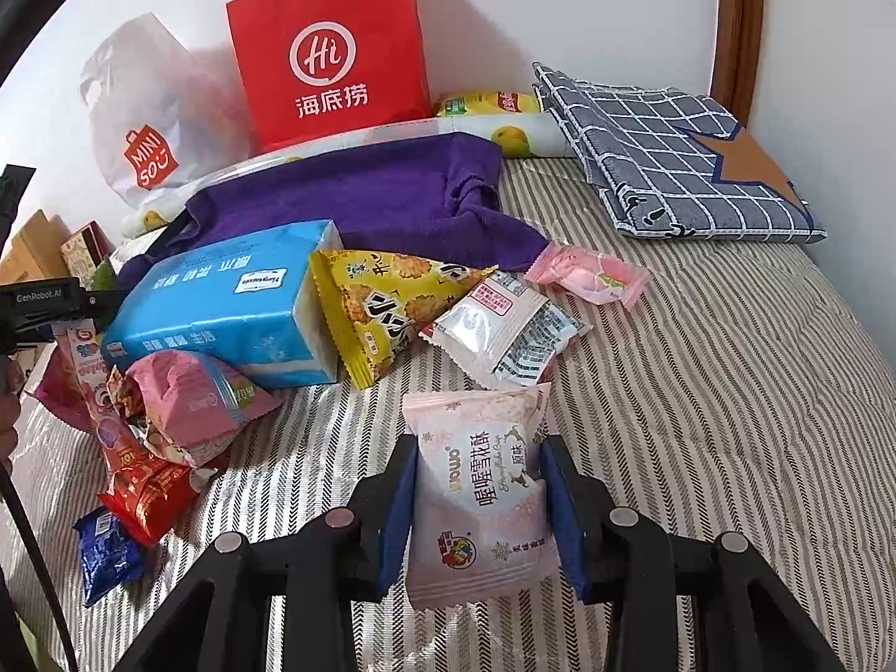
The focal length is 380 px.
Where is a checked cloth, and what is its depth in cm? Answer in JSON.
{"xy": [671, 160], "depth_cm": 31.0}
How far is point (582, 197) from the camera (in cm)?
32.7
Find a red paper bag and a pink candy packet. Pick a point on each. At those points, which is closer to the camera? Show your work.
Red paper bag: at (329, 49), depth ≈ 31.3 cm
Pink candy packet: at (584, 275), depth ≈ 21.1 cm
Compare the depths: 21.1 < 31.3
Closer: pink candy packet
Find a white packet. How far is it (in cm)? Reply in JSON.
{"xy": [504, 334], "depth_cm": 18.3}
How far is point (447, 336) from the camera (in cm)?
18.8
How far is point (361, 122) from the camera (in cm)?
39.0
